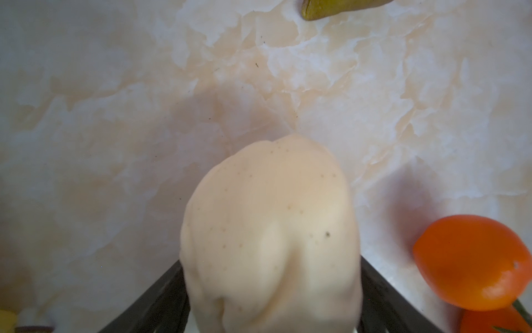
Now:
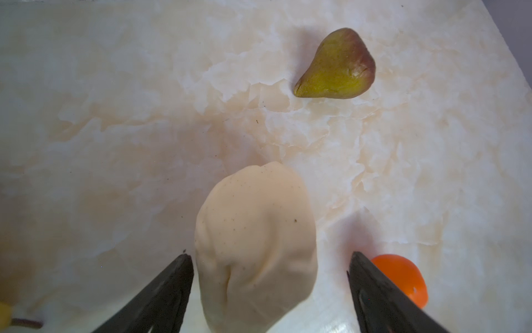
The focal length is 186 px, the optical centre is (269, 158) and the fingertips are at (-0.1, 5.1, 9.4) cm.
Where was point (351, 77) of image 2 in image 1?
out of view
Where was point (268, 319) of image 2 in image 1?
out of view
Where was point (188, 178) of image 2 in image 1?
[180, 151]
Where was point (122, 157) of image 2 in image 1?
[97, 138]
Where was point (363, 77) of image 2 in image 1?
out of view
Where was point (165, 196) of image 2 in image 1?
[157, 177]
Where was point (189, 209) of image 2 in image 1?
[186, 189]
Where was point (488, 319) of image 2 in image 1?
out of view
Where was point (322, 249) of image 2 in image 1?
[362, 216]
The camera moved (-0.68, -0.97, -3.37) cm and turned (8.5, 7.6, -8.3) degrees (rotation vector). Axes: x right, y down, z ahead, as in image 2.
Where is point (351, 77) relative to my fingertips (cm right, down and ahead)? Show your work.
Match in image 1: out of view, so can't triangulate
Depth by eye ≈ 14.1 cm
Right of the camera ≈ 6.2 cm
Down from the camera ≈ -5.8 cm
Offset = (right, down, depth) - fingertips = (6.2, -5.8, 14.1) - (-0.1, 5.1, 9.4) = (6.3, -10.9, 4.7) cm
Between the fingers? no
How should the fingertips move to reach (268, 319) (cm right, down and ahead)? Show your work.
Match in image 1: out of view, so can't triangulate
Depth by eye ≈ 7.8 cm
Right of the camera ≈ 0.0 cm
Down from the camera ≈ 6.3 cm
Offset = (right, down, depth) - fingertips = (0.0, 6.3, 7.8) - (-0.1, 5.1, 9.4) = (0.1, 1.2, -1.6) cm
Between the fingers? yes
